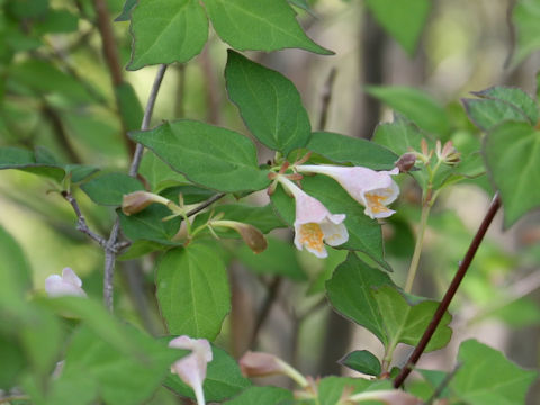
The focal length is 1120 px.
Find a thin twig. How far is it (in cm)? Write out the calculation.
Location: (134, 173)
Opposite edges: (105, 304), (161, 65)
Span in the image = √((161 - 105)² + (304 - 65)²) = 245 px
Physical span ≈ 7.3 cm
Depth = focal length × physical span / span in the image = 1120 × 7.3 / 245 = 33.4 cm
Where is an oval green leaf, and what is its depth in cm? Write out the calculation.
Location: (207, 154)
Opposite edges: (132, 132), (269, 180)
Span in the image = √((269 - 132)² + (180 - 132)²) = 145 px
Physical span ≈ 4.1 cm
Depth = focal length × physical span / span in the image = 1120 × 4.1 / 145 = 31.7 cm
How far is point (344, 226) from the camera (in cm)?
31.3
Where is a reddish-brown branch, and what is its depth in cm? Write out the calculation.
Location: (450, 291)
Opposite edges: (398, 386), (500, 197)
Span in the image = √((500 - 398)² + (386 - 197)²) = 215 px
Physical span ≈ 5.8 cm
Depth = focal length × physical span / span in the image = 1120 × 5.8 / 215 = 30.2 cm
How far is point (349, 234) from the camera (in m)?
0.313
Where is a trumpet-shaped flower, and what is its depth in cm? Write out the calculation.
Location: (362, 186)
Opposite edges: (297, 165), (394, 199)
Span in the image = √((394 - 297)² + (199 - 165)²) = 103 px
Physical span ≈ 2.9 cm
Depth = focal length × physical span / span in the image = 1120 × 2.9 / 103 = 31.5 cm
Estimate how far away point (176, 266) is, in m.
0.332
